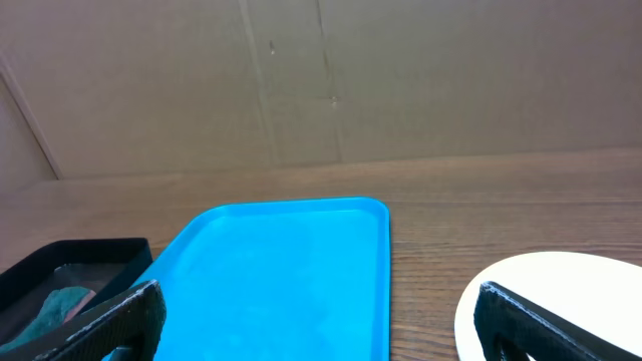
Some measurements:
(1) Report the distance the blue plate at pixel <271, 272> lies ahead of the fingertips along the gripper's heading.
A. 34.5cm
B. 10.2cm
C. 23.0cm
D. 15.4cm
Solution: C
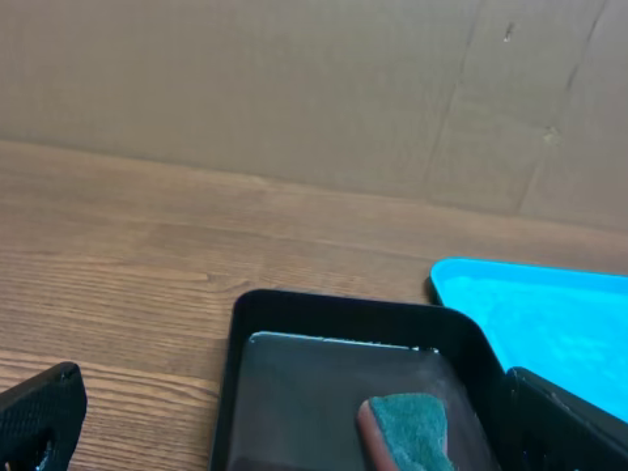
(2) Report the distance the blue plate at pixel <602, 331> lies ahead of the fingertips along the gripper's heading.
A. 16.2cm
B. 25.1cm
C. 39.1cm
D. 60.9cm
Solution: B
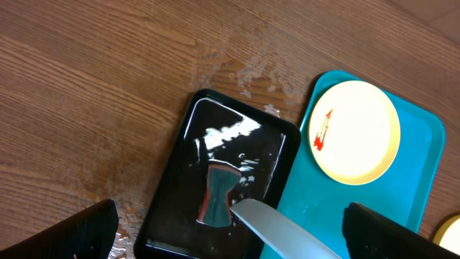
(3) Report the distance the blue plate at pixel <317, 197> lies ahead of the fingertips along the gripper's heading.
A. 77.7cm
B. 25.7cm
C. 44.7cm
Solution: B
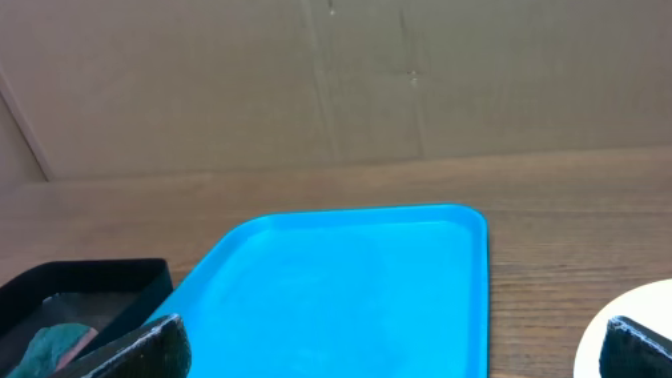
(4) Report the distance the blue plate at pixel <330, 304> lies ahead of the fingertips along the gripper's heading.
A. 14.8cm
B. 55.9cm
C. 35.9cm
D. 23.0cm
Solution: D
